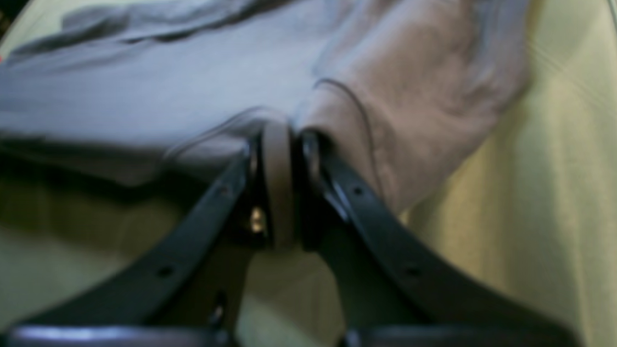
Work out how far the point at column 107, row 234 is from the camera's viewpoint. 268 mm.
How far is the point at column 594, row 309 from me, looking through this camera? Depth: 162 mm.
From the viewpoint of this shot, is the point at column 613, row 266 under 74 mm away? no
